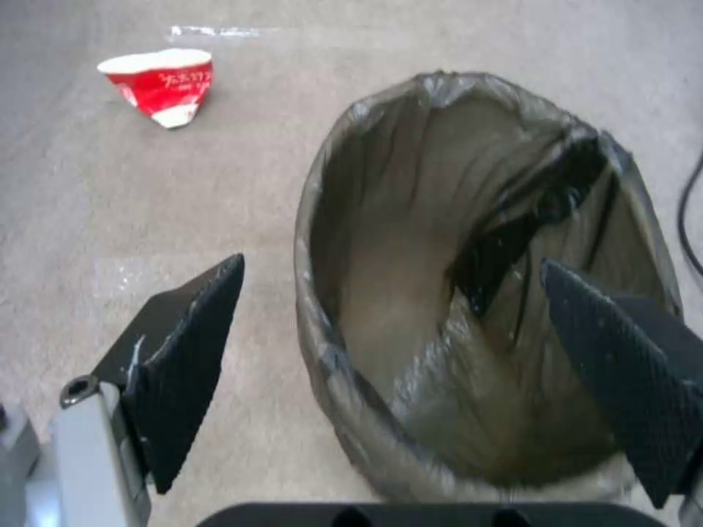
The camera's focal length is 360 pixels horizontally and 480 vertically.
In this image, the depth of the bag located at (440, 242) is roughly 0.376 m.
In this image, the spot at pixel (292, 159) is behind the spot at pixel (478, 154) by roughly 0.262 m.
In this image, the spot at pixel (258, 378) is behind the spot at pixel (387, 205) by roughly 0.089 m.
